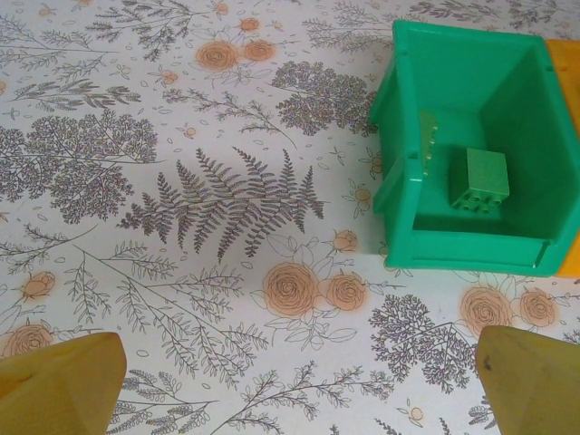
Cutting the print down the middle and keeping only the right piece, would you still have most of the green lego at (478, 177)? yes
Which vertical edge of the frame is not the closest one to the orange container at (565, 52), right or left? left
